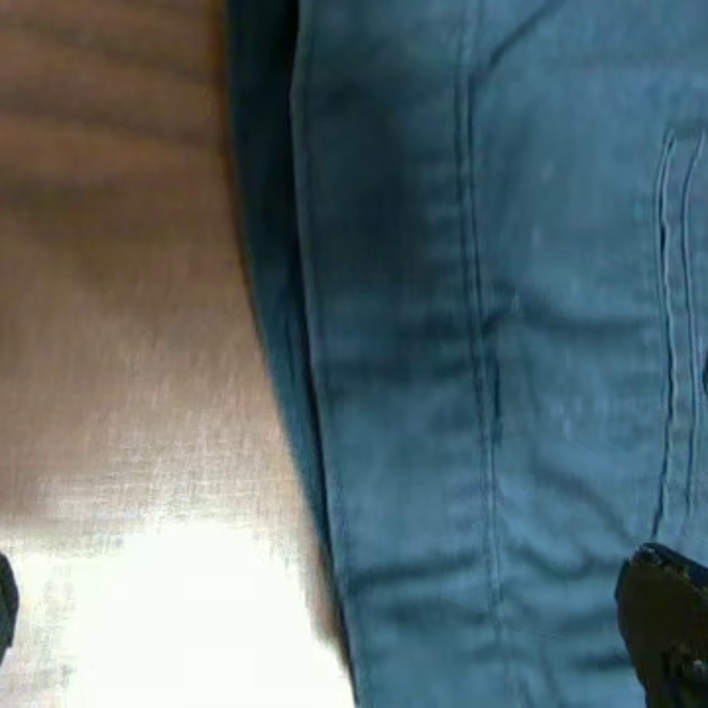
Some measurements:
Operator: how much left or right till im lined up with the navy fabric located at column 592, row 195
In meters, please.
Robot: 0.073 m right
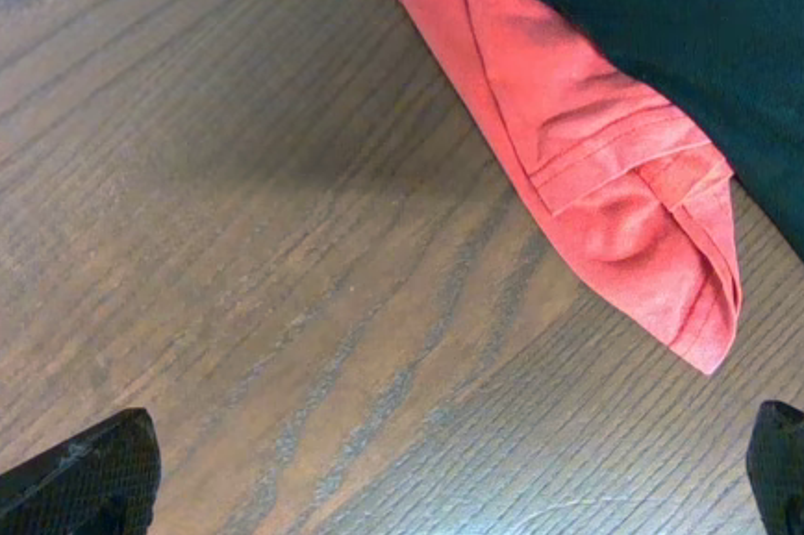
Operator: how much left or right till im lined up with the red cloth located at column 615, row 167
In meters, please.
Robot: 0.058 m right
